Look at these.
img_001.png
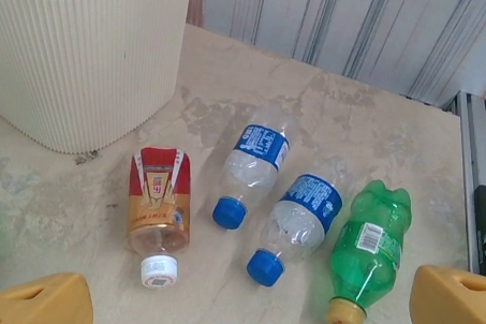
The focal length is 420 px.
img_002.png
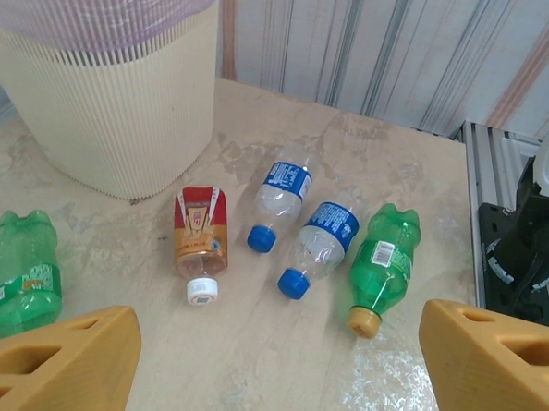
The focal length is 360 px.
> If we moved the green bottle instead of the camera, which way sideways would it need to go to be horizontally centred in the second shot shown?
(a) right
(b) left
b
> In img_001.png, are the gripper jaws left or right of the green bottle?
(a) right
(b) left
b
